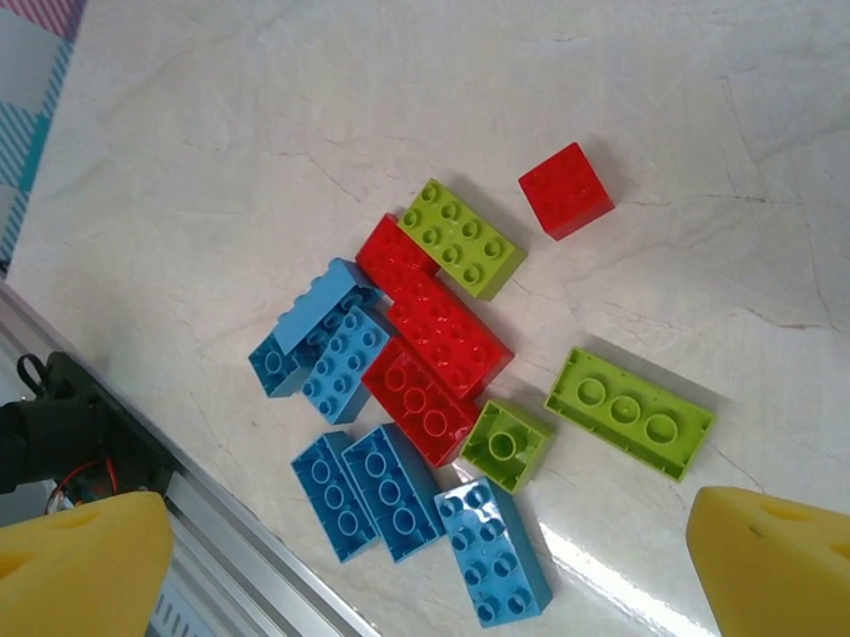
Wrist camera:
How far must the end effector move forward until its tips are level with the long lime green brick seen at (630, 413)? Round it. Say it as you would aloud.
twelve centimetres
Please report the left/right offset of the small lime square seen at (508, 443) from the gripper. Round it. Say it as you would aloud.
right: four centimetres
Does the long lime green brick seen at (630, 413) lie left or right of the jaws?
right
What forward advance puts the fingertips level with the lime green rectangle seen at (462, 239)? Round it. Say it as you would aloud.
nineteen centimetres
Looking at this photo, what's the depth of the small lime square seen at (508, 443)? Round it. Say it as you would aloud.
twenty-five centimetres
